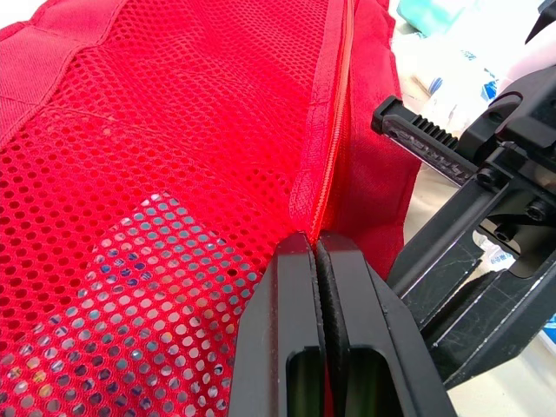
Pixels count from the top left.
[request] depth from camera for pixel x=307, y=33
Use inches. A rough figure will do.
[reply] Approx. 7 in
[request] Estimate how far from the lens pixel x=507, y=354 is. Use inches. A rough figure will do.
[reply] Approx. 3 in
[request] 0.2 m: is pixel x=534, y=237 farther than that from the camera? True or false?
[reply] False
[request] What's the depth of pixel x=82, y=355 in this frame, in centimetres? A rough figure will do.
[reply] Approx. 8 cm
